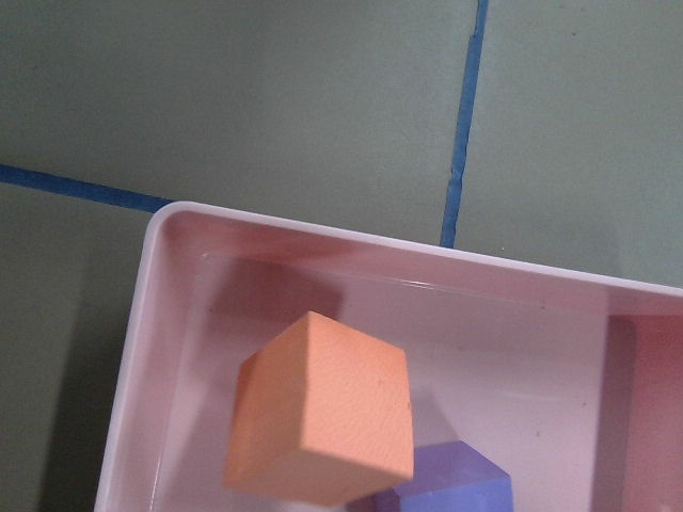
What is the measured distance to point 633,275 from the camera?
0.36 metres

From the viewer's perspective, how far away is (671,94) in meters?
0.38

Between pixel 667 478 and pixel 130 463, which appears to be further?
pixel 667 478

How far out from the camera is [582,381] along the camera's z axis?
1.115 ft

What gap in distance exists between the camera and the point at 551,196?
0.35m

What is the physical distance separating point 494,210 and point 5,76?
314mm

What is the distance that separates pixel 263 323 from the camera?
0.30 m

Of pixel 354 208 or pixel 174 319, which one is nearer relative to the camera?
pixel 174 319

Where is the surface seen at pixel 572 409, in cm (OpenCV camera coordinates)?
(15.7, 10.2, 33.7)

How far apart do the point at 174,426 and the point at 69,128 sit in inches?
7.29

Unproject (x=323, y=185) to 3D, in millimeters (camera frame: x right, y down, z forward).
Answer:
(-12, -47, 318)

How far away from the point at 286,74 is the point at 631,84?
257mm

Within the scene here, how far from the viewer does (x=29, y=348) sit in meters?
0.28

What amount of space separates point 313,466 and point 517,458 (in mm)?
179

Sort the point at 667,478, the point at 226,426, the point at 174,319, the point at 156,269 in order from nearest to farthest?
the point at 156,269 < the point at 174,319 < the point at 226,426 < the point at 667,478

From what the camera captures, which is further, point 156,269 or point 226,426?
point 226,426

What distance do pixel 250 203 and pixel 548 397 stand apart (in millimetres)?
235

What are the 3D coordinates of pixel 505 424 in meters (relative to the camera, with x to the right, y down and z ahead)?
(0.107, 0.109, 0.327)

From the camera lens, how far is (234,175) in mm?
308

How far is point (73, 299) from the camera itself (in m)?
0.28

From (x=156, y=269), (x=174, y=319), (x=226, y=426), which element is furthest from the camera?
(x=226, y=426)

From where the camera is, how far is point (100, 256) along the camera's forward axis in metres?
0.29

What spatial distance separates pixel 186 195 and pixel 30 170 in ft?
0.29
